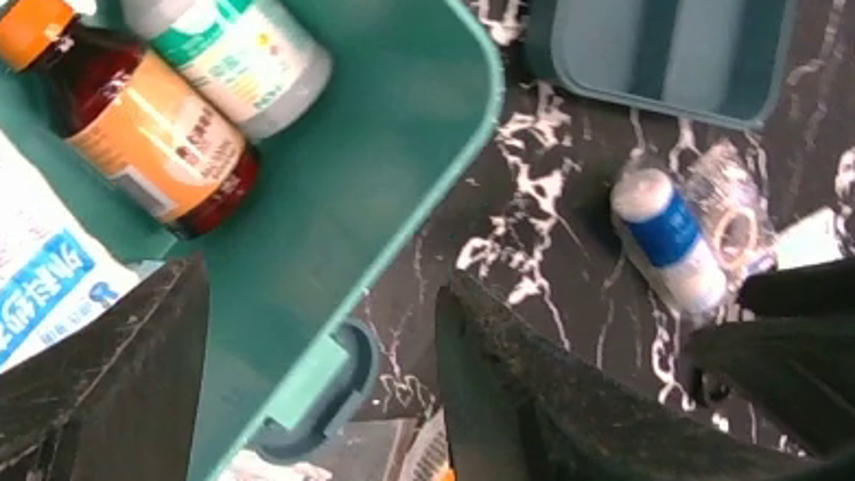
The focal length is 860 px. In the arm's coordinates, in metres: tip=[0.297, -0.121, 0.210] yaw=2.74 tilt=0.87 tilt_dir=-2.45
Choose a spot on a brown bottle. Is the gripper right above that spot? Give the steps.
Brown bottle: at (127, 110)
Where the gripper would land: (98, 173)
Offset right in the image ≈ 0.007 m
Offset up in the image ≈ 0.022 m
Image right, in the arm's axes = (cos(yaw), sin(yaw)) = (cos(2.74), sin(2.74)) = (-0.920, 0.391)
Image up, in the arm's axes = (-sin(yaw), cos(yaw)) = (-0.391, -0.920)
Move = offset right * image right + offset up * image up = 0.007 * (-0.920, 0.391) + 0.022 * (-0.391, -0.920) = (-0.015, -0.018) m
New position = tip + move = (0.297, -0.121) + (-0.015, -0.018) = (0.282, -0.139) m
Distance to move = sqrt((-0.015)^2 + (-0.018)^2) = 0.023 m
Lined up (within 0.02 m)? 0.023 >= 0.02, so no
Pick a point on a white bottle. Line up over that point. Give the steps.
White bottle: at (195, 1)
Where the gripper would land: (98, 173)
Offset right in the image ≈ 0.031 m
Offset up in the image ≈ 0.058 m
Image right, in the arm's axes = (cos(yaw), sin(yaw)) = (cos(2.74), sin(2.74)) = (-0.920, 0.391)
Image up, in the arm's axes = (-sin(yaw), cos(yaw)) = (-0.391, -0.920)
Move = offset right * image right + offset up * image up = 0.031 * (-0.920, 0.391) + 0.058 * (-0.391, -0.920) = (-0.051, -0.041) m
New position = tip + move = (0.297, -0.121) + (-0.051, -0.041) = (0.246, -0.162) m
Distance to move = sqrt((-0.051)^2 + (-0.041)^2) = 0.065 m
Lined up before the move (within 0.02 m)? 0.065 >= 0.02, so no
